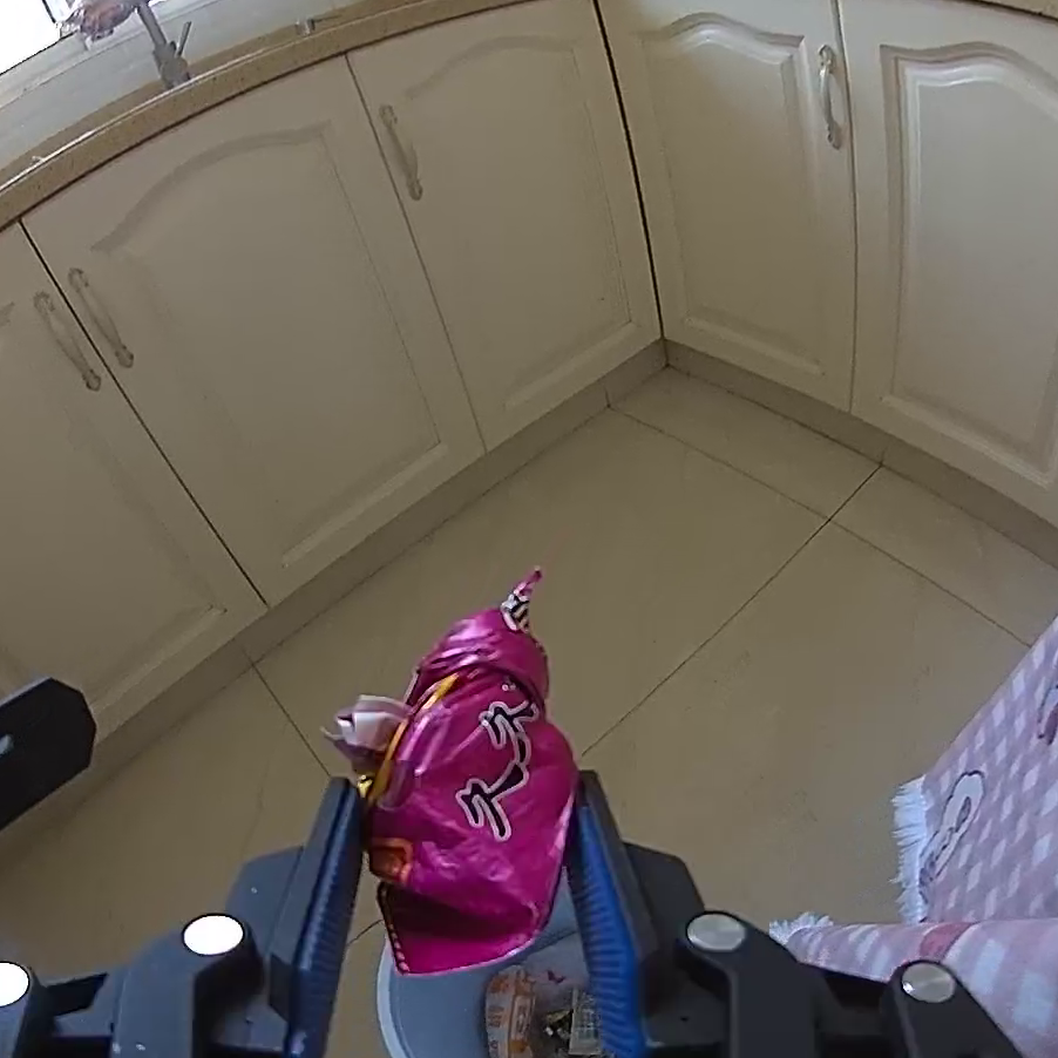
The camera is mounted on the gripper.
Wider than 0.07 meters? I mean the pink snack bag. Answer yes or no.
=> No
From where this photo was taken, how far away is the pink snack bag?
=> ~0.11 meters
